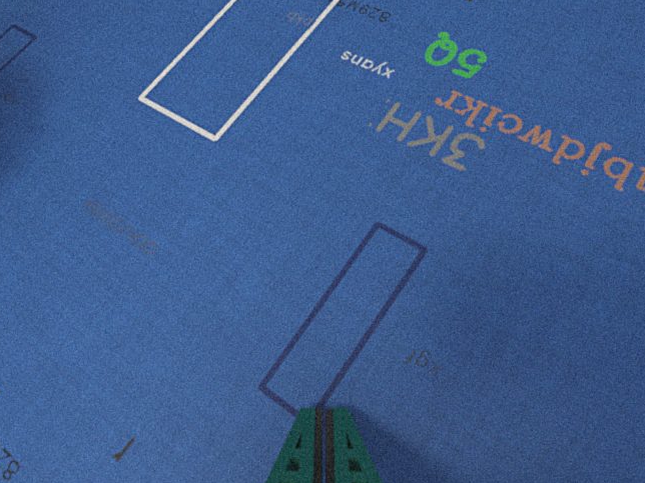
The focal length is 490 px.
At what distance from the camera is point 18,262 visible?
18.5cm

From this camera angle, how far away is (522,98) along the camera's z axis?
0.181 meters

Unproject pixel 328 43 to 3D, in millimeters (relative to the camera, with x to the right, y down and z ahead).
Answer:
(2, -84, 208)

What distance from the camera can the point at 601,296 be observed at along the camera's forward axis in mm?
146

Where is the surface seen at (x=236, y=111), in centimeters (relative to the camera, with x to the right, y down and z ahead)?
(-3.5, -5.3, 20.0)

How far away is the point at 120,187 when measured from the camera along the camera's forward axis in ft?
0.632

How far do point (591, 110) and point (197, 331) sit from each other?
157mm

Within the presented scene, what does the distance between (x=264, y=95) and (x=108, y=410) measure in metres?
0.131

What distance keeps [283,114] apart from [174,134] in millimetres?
46

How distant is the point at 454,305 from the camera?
152 mm

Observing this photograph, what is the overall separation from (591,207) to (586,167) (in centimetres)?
1.5

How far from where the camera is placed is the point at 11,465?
153 millimetres

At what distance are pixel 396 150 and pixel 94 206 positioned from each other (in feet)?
0.387

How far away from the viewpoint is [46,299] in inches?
6.94

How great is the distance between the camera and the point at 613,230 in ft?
0.506

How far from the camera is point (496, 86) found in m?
0.185

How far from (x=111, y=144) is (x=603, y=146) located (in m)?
0.187

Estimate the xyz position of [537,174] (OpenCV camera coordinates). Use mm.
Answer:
(73, -23, 167)
